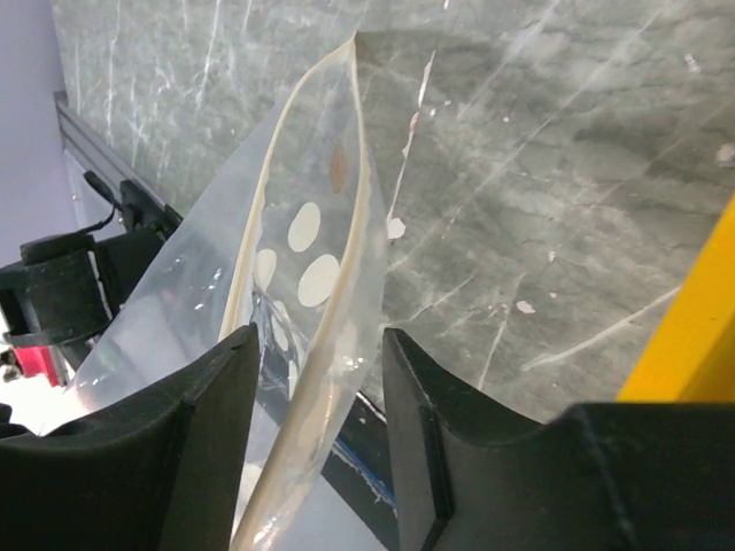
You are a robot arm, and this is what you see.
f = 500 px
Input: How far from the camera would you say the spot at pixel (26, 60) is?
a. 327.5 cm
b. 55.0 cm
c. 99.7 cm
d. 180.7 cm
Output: b
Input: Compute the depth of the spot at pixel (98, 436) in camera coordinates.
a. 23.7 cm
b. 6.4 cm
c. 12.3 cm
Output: b
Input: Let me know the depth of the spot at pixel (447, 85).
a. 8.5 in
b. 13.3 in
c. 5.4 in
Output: a
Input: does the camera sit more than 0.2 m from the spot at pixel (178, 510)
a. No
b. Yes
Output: a
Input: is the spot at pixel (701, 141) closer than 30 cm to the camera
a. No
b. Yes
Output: b
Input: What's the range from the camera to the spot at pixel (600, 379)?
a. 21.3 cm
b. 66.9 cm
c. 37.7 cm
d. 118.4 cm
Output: a
